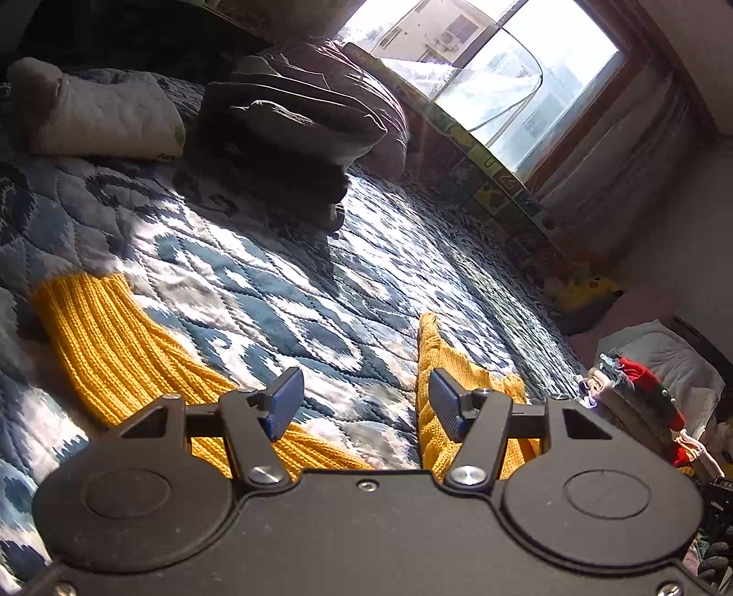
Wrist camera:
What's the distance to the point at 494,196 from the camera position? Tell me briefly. 66.6 inches, roughly.
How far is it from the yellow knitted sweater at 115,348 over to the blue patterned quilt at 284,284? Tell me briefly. That's roughly 6.7 inches.
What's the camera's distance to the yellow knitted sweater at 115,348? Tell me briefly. It's about 5.1 inches away.
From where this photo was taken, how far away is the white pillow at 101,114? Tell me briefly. It's roughly 7.7 inches from the lens.
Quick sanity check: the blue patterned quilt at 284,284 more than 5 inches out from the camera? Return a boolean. True
